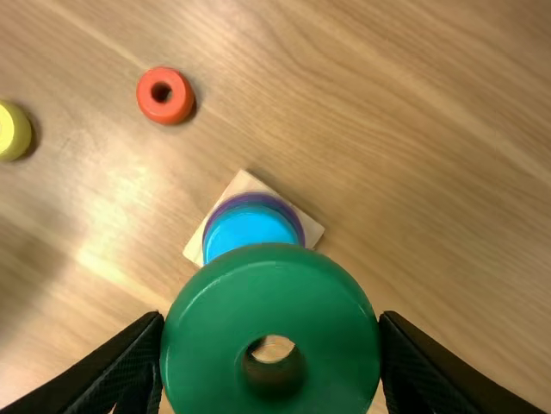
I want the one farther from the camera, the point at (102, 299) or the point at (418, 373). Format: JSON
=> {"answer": "point at (102, 299)"}
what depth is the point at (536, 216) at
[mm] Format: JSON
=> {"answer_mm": 298}
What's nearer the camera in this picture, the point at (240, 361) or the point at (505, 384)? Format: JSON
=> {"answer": "point at (240, 361)"}
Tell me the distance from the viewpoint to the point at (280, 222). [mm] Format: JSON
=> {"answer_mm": 210}
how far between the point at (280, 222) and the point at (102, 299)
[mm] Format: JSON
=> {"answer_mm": 183}
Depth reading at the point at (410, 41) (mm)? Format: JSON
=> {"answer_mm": 280}
